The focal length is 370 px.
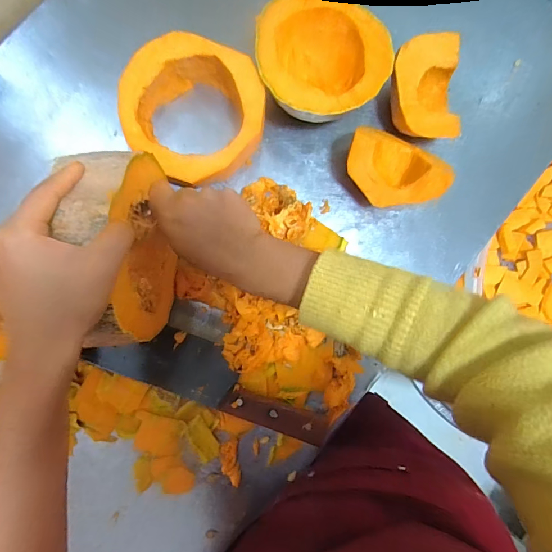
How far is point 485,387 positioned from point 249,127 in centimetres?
32.1

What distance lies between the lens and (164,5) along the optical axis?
445 mm

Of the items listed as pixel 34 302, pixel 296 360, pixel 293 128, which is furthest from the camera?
pixel 293 128

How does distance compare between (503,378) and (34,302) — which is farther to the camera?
(34,302)

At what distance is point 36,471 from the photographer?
222mm

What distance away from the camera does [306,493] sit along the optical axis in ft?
1.220

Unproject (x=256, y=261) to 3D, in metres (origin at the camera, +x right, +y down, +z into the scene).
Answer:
(-0.017, -0.012, 0.304)

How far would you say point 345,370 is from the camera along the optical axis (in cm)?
42.3

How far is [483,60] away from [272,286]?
0.425m

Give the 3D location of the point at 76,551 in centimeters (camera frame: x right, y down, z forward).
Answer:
(-22.0, 30.4, 40.6)

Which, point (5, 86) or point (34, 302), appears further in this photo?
point (5, 86)

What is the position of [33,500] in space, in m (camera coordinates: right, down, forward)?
(-0.146, 0.135, 0.221)

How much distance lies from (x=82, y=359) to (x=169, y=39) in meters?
0.355

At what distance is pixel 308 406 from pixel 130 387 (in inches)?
8.00

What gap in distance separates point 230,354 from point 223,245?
0.147 m

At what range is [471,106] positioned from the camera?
1.545ft

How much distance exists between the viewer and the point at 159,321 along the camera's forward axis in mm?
366

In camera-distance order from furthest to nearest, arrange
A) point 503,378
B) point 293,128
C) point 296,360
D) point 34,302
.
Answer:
point 293,128 > point 296,360 > point 34,302 > point 503,378

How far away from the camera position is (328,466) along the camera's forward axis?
1.377 ft

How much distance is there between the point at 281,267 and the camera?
0.297 m

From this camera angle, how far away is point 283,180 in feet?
1.491

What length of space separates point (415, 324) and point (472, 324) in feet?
0.110
